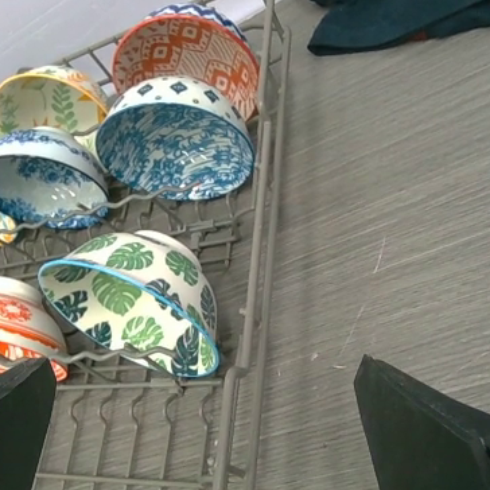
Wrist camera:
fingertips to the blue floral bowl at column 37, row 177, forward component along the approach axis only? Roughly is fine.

about 33 centimeters

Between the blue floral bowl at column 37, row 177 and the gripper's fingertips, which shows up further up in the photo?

the blue floral bowl at column 37, row 177

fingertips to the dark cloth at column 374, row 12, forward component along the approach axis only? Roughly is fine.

about 38 centimeters

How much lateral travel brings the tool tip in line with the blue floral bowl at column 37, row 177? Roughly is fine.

16 centimeters to the left

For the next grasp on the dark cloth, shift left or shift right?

right

